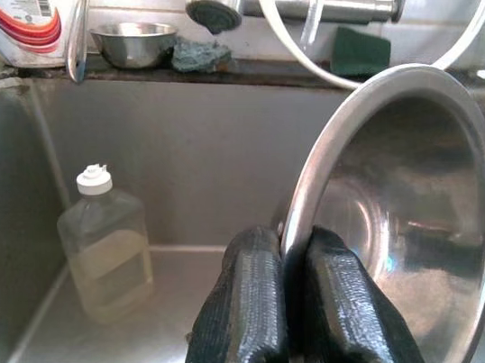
- Estimate the camera's range to the wider steel bowl located at [399, 176].
- I'd say 6.1 in.
- Estimate the camera's range to the small bowl located at [132, 45].
- I'd say 13.2 in.
- Quick check: width of the small bowl located at [132, 45]?
- Around 2.8 in across.
